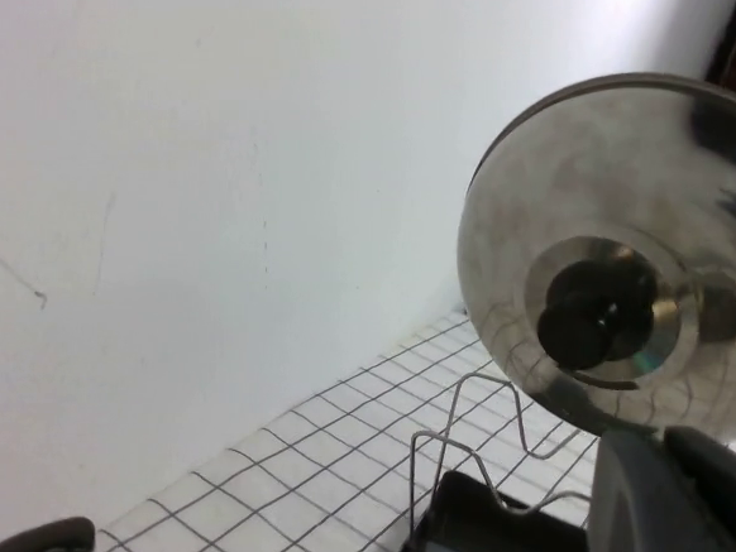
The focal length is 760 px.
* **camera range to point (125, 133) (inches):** 16.3
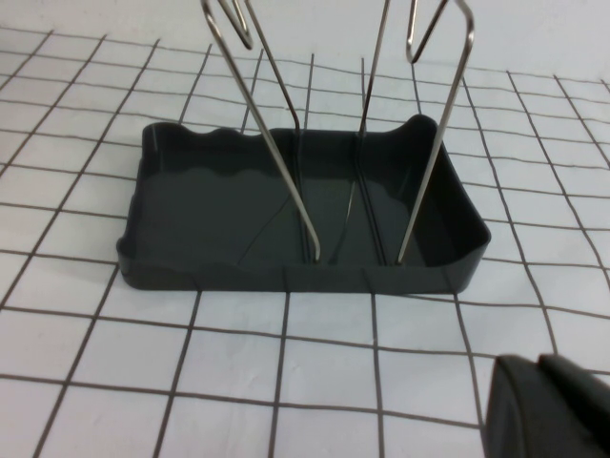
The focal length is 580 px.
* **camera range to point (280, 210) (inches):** 15.3
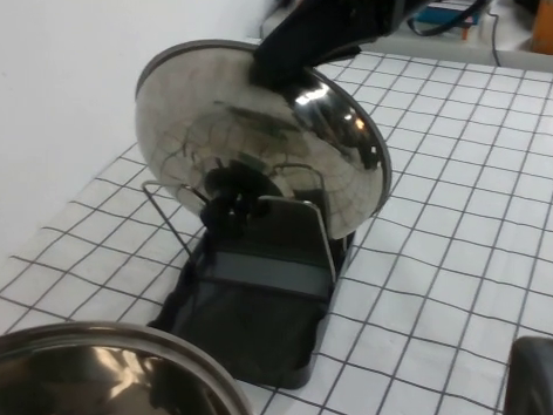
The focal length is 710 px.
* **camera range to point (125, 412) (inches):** 17.4
